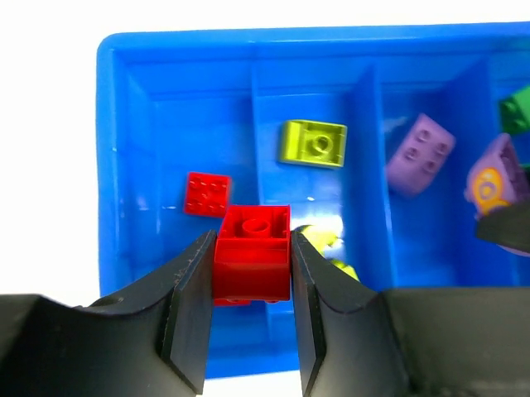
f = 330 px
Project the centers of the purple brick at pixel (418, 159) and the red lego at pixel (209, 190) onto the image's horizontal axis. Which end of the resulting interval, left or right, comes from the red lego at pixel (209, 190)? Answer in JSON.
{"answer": "left"}
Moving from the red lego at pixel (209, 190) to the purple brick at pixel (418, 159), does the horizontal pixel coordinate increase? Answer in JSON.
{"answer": "yes"}
